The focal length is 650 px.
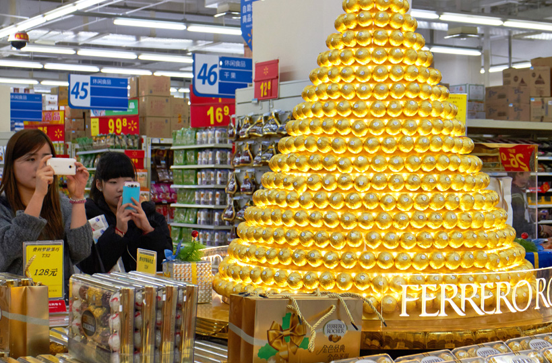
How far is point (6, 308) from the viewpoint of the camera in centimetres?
187

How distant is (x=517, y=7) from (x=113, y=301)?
52.2 feet

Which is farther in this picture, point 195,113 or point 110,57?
point 110,57

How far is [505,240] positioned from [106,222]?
6.38ft

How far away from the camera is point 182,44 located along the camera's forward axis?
1866cm

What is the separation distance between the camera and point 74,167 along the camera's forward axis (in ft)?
8.39

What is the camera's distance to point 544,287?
2.53 m

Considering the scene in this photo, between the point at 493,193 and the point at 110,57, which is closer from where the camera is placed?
the point at 493,193

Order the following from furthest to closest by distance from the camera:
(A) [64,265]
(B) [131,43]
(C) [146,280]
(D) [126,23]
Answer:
1. (B) [131,43]
2. (D) [126,23]
3. (A) [64,265]
4. (C) [146,280]

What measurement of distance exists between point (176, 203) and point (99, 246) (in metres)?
6.45

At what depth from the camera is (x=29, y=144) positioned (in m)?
2.63

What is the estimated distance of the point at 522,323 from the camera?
241 centimetres

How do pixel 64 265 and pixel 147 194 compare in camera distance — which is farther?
pixel 147 194

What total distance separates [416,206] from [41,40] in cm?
1745

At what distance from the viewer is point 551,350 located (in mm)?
1952

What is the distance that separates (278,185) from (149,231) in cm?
87

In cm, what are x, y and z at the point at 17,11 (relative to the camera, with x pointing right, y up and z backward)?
(-606, 400, -1515)

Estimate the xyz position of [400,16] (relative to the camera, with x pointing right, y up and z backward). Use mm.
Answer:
(542, 716, -2805)

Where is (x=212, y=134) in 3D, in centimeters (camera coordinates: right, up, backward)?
(-87, 64, -884)

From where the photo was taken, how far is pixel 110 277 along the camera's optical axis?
72.6 inches

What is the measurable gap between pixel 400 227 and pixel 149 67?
71.5 ft

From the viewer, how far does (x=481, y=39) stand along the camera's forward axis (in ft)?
61.1

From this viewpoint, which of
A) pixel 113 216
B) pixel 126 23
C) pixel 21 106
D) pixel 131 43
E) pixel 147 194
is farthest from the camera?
pixel 131 43
